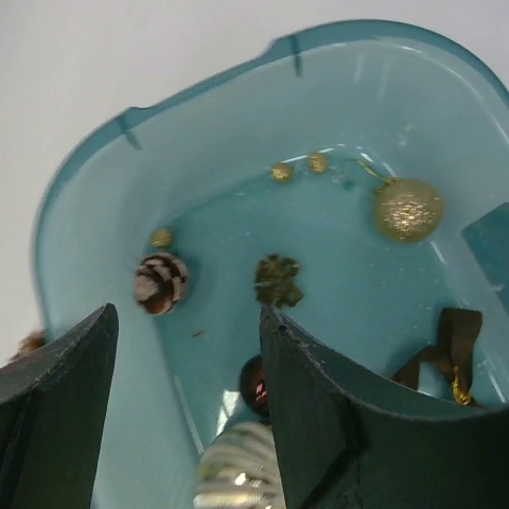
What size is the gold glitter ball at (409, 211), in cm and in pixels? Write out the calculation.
Actual size ≈ 3.6 cm
Opposite edges: (409, 179), (409, 242)
Size in the image = 242 - 179 = 63 px
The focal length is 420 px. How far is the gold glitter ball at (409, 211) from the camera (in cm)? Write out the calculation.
Depth = focal length × actual size / size in the image = 420 × 3.6 / 63 = 24.0 cm
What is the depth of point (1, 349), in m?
0.32
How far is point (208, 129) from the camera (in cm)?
24.6
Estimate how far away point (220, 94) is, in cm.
22.5
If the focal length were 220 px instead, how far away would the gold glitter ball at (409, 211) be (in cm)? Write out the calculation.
Depth = focal length × actual size / size in the image = 220 × 3.6 / 63 = 12.6 cm
